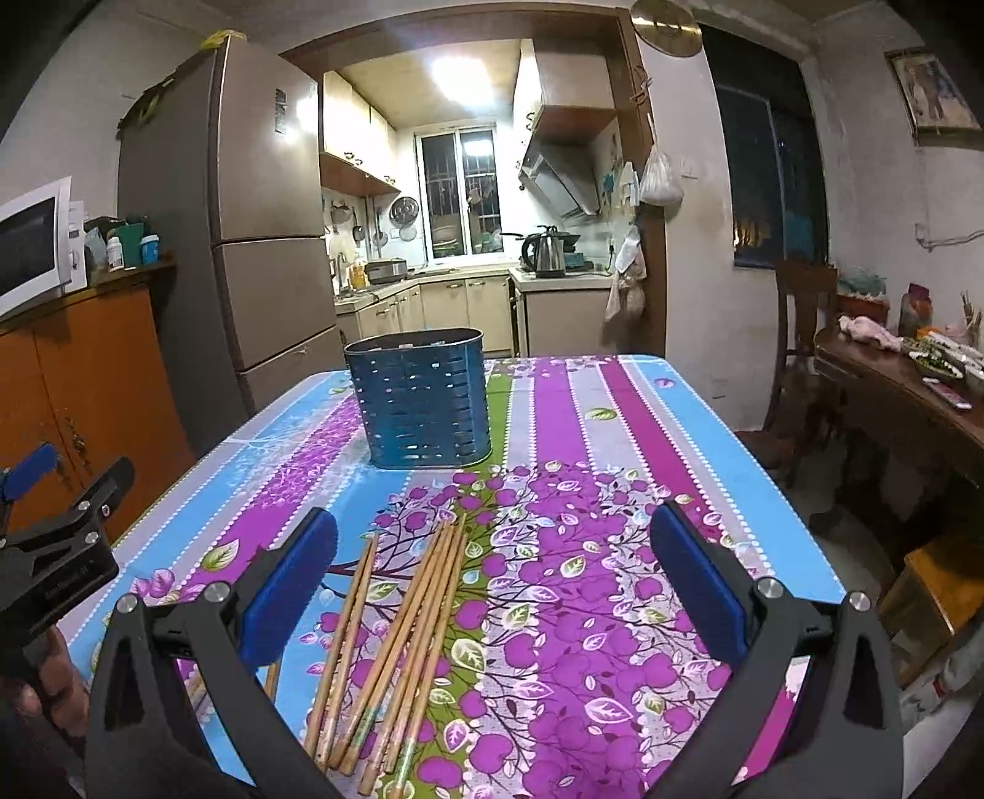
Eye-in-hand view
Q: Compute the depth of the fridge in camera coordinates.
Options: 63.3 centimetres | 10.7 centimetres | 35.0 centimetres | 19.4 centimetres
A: 63.3 centimetres
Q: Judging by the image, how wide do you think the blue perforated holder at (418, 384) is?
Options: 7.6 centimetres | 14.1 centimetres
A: 14.1 centimetres
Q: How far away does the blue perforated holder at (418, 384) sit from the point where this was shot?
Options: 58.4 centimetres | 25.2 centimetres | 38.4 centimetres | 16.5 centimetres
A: 38.4 centimetres
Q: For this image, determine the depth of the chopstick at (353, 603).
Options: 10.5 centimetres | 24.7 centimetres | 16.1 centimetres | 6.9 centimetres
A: 24.7 centimetres
